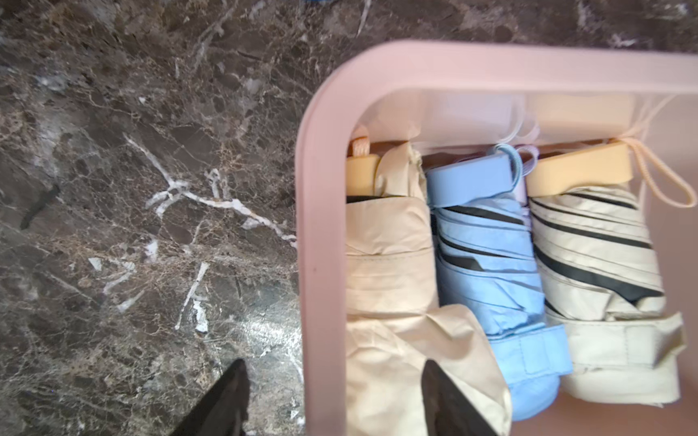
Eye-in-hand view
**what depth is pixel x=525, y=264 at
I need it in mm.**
approx. 172 mm

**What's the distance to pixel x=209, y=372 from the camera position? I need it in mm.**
approx. 215 mm

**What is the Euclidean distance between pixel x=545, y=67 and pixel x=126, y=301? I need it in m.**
approx. 0.273 m

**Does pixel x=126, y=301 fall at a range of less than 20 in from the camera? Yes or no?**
yes

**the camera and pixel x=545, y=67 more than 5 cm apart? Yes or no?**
yes

